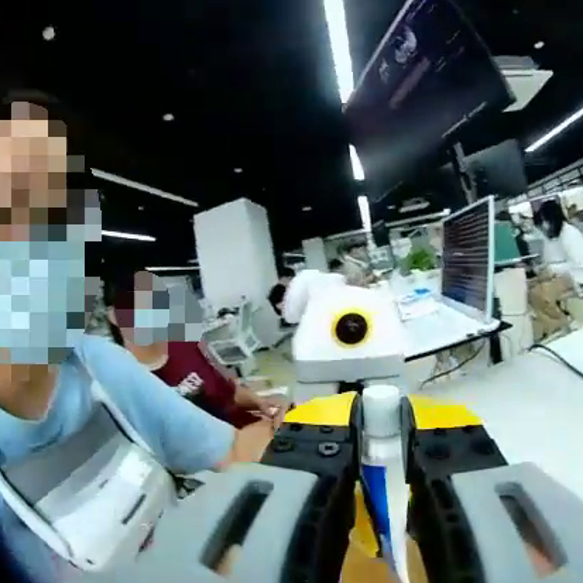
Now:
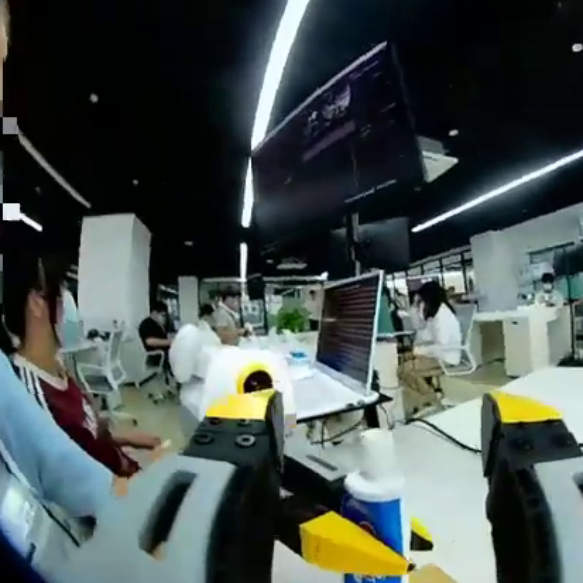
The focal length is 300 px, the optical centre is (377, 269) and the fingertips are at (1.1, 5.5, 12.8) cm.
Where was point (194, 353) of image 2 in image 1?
[300, 312]
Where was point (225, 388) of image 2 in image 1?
[318, 343]
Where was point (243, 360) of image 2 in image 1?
[338, 310]
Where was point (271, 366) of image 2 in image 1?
[373, 310]
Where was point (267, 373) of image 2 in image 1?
[364, 318]
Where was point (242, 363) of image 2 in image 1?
[336, 313]
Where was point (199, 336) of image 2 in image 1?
[302, 296]
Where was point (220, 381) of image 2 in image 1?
[313, 336]
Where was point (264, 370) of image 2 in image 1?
[360, 315]
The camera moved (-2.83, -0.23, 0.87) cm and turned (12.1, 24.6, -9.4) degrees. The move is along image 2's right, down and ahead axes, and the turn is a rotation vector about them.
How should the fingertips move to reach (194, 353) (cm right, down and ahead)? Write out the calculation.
Same point in image 1: (300, 312)
Lens distortion: too large to triangulate
Depth ≈ 15.8 cm
Right of the camera ≈ -11.6 cm
Down from the camera ≈ 5.3 cm
Offset = (right, down, depth) - fingertips = (-11.6, 5.3, 15.8) - (1.1, 5.5, 12.8) = (-12.7, -0.2, 3.0) cm
If I closed now, would that point be between the fingertips? no
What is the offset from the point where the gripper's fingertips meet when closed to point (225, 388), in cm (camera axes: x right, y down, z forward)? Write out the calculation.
Same point in image 1: (318, 343)
Lens distortion: too large to triangulate
Depth ≈ 15.0 cm
Right of the camera ≈ -9.0 cm
Down from the camera ≈ 7.1 cm
Offset = (right, down, depth) - fingertips = (-9.0, 7.1, 15.0) - (1.1, 5.5, 12.8) = (-10.1, 1.6, 2.2) cm
If I closed now, would that point be between the fingertips? no
